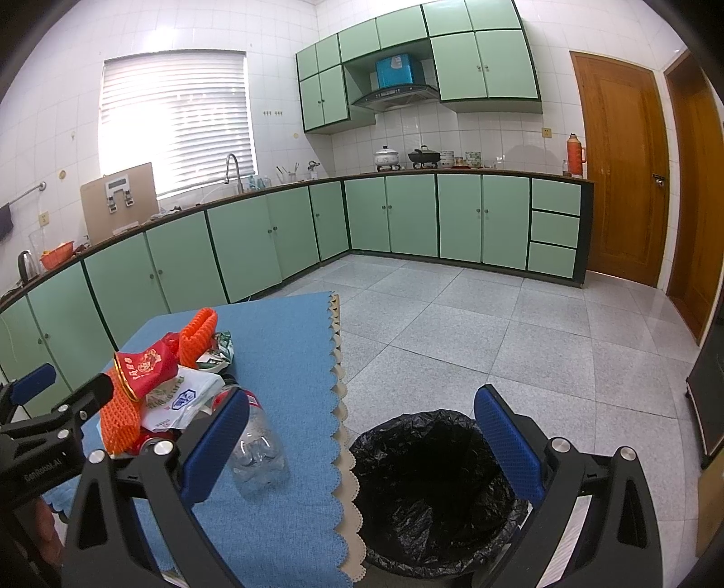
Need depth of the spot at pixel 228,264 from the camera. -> The spot at pixel 228,264 has a depth from the camera of 1.75 m.
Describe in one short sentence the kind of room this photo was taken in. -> The photo was taken in a tiled kitchen.
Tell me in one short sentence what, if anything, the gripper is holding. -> The gripper's jaws are open and it isn't holding anything.
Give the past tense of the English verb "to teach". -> Taught
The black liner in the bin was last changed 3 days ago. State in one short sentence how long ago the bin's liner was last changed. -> The bin's liner was last changed 3 days ago.
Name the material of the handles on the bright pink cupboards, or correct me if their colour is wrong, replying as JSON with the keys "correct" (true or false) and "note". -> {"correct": false, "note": "The cupboards are pale green, not bright pink."}
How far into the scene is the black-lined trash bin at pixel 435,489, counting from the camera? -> Seen from the camera, the black-lined trash bin at pixel 435,489 lies at a depth of 0.53 m.
